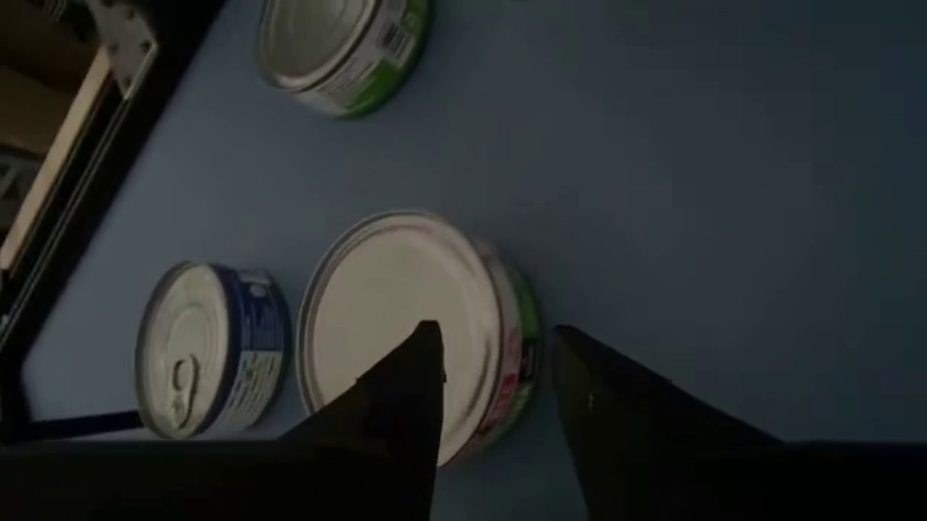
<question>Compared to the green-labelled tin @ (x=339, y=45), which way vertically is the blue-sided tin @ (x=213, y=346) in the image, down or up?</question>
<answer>down</answer>
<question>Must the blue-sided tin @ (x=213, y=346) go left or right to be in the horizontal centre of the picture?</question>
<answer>right</answer>
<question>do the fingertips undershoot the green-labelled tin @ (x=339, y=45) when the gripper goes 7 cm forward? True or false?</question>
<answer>True.</answer>
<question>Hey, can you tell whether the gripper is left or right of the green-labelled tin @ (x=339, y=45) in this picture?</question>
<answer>right</answer>
